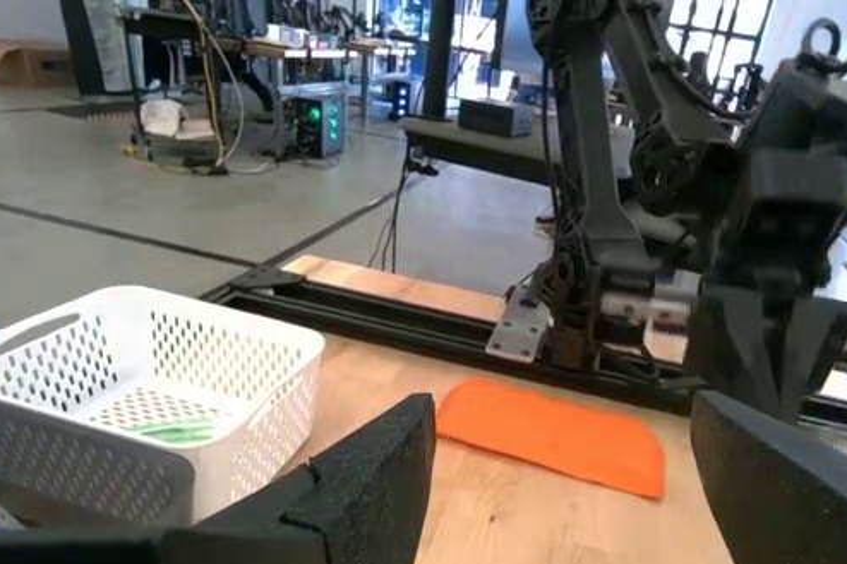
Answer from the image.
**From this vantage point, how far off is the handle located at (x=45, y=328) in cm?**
38.7 cm

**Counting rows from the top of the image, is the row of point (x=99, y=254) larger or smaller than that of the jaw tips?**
smaller

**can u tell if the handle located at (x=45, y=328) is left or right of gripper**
left

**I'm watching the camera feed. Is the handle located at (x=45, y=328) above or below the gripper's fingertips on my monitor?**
above

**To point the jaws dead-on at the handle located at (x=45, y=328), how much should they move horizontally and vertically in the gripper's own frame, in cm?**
left: 33.8 cm and down: 8.6 cm

